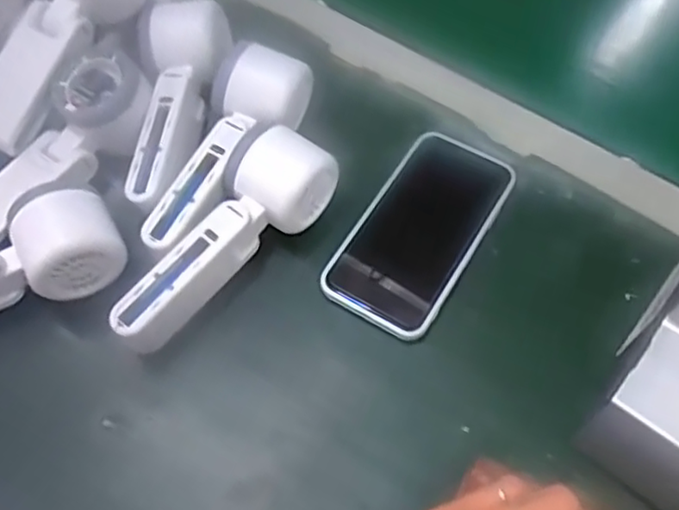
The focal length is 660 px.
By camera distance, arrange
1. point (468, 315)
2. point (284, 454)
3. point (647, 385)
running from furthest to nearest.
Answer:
point (468, 315) > point (284, 454) > point (647, 385)

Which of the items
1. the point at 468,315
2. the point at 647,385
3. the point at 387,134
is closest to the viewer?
the point at 647,385

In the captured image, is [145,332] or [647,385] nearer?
[647,385]

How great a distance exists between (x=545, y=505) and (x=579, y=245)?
19.0 cm

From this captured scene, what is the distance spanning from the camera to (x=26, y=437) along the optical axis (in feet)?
1.288

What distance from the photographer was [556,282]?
416mm

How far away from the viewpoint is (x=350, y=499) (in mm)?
351

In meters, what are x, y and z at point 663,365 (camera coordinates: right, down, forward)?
(0.151, 0.052, 0.310)

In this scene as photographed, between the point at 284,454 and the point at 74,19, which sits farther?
the point at 74,19

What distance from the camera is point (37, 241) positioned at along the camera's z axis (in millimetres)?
381

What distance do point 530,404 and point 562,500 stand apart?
101 millimetres

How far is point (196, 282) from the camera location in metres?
0.382

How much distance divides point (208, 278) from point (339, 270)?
0.081 meters

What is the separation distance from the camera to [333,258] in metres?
0.419

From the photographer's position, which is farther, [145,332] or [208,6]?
[208,6]

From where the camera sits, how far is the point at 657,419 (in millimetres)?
300

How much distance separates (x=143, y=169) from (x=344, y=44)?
0.638 ft

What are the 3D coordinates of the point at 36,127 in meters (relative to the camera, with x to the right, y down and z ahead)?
(-0.193, -0.081, 0.422)

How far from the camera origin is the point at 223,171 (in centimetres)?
40.8

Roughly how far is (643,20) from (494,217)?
127.7cm

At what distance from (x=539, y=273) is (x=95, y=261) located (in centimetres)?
27.2

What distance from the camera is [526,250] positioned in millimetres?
423

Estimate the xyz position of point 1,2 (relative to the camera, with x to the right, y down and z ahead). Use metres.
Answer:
(-0.224, -0.168, 0.440)
